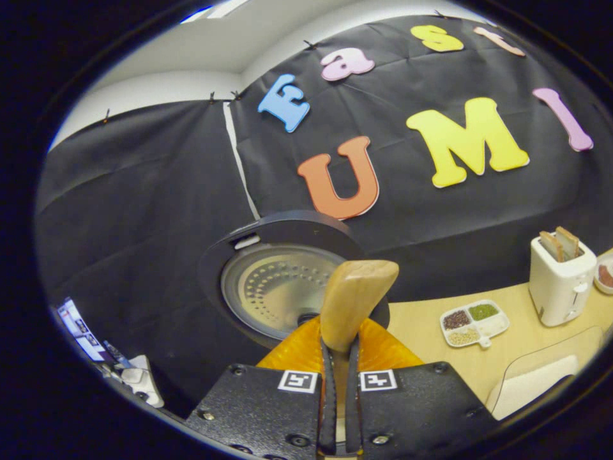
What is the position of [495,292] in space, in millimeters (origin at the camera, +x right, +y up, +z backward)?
(547, -212, -379)

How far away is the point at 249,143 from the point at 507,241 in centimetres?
112.9

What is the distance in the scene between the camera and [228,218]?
81.8 centimetres

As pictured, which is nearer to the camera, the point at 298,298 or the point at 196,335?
the point at 298,298

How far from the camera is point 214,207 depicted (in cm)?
79.9

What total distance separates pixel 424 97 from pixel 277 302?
78.2 centimetres

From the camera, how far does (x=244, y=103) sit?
856 mm

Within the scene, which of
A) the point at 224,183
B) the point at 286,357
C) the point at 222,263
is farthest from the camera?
the point at 224,183

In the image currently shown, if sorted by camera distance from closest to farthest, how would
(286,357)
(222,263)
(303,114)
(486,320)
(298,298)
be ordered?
(286,357) < (222,263) < (298,298) < (486,320) < (303,114)

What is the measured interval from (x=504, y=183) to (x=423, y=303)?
1.673ft

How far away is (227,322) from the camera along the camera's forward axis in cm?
91.6

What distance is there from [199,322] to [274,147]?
0.992 meters

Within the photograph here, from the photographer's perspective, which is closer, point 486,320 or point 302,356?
point 302,356

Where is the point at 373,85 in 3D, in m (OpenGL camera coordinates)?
(0.220, 0.609, -0.546)

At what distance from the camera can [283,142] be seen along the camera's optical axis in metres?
0.781

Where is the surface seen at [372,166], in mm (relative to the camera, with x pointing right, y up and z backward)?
(212, 240, -621)

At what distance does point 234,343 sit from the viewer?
88.3 cm

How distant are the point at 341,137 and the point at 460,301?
734mm

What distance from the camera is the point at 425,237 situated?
0.563m

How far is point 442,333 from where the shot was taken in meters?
0.363

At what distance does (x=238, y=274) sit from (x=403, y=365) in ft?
0.622

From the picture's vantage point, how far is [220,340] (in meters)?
0.846

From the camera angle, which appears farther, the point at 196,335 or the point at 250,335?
the point at 196,335
